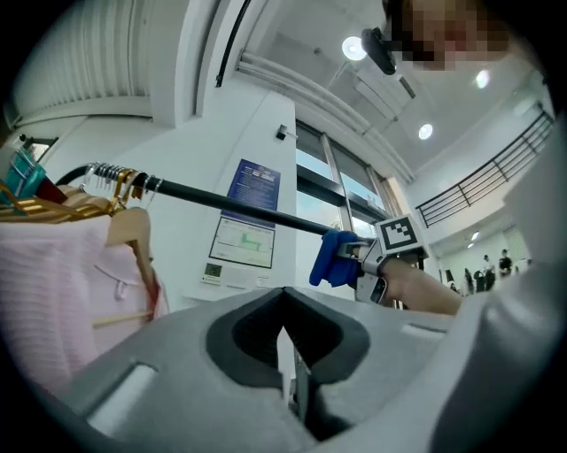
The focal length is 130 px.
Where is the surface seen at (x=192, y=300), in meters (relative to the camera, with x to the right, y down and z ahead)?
(-0.368, 0.311, 0.443)

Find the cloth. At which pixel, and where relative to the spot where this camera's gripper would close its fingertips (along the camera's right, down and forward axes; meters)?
[333, 261], offset (0.104, 0.028, 0.169)

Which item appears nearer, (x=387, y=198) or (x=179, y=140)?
(x=179, y=140)

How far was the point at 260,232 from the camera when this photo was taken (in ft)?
2.247

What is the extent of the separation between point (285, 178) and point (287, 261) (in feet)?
1.942

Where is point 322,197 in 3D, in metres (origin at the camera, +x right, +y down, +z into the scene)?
(0.510, -0.343, 1.649)

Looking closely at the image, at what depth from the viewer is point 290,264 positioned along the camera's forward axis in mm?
693

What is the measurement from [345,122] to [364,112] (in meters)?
0.826

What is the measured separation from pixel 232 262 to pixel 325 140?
9.675ft

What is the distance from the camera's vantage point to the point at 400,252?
16.7cm

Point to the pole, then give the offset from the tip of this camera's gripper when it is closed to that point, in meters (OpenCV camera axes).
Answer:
(231,203), offset (-0.097, -0.089, 0.113)

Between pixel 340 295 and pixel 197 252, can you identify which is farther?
pixel 340 295

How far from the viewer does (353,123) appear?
251.2 cm

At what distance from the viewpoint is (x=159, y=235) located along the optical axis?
46.4cm

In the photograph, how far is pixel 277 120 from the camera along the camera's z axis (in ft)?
4.336

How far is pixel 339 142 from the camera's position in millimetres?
2814

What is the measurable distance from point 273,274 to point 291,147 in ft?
3.727

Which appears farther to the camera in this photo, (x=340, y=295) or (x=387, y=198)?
(x=387, y=198)

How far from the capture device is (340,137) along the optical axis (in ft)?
8.918
